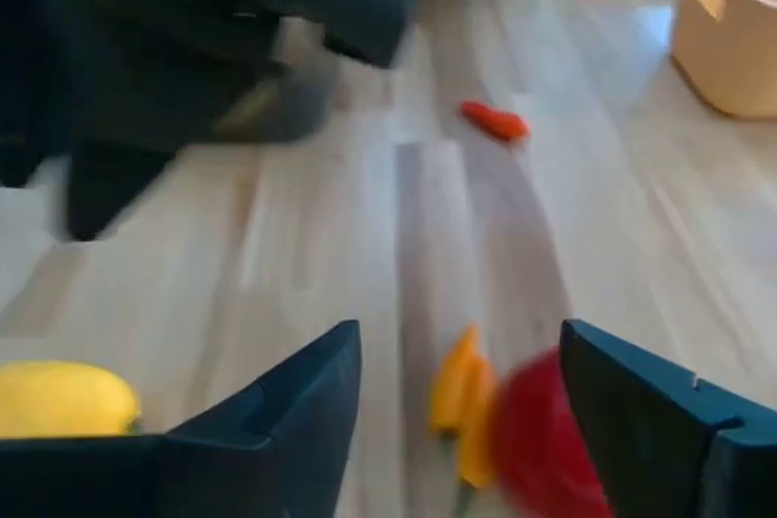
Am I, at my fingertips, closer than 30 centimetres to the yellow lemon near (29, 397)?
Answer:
yes
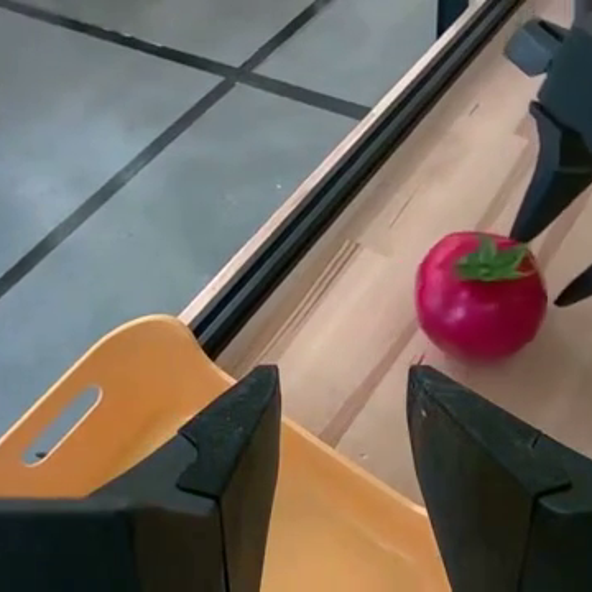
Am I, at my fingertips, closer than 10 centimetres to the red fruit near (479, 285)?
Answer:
no
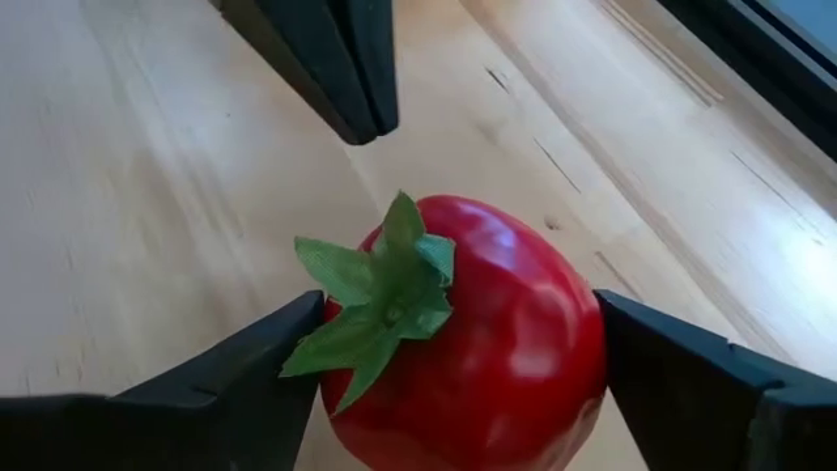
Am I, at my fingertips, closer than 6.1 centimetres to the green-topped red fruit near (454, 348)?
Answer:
yes
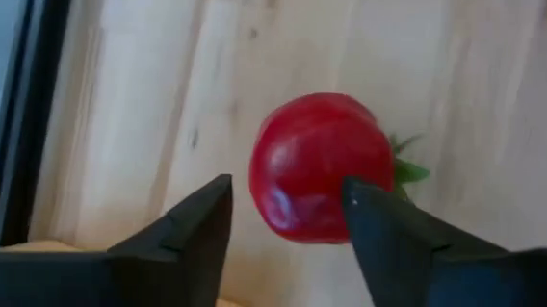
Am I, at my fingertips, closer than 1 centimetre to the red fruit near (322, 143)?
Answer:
no
